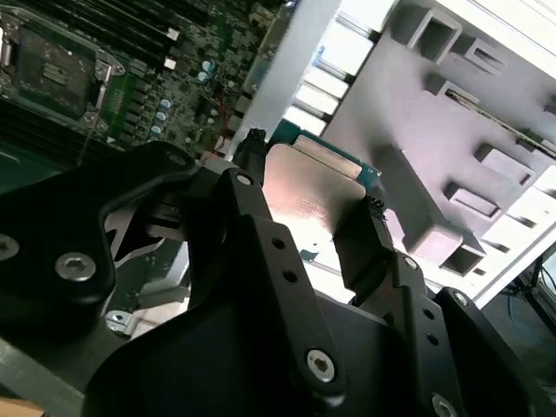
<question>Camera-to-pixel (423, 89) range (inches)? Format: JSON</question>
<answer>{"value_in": 12.9}</answer>
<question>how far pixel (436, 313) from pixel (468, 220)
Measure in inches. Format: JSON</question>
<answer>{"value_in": 13.7}</answer>
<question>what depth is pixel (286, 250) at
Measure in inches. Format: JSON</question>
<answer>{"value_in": 3.4}</answer>
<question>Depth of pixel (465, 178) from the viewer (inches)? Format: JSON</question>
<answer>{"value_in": 14.6}</answer>
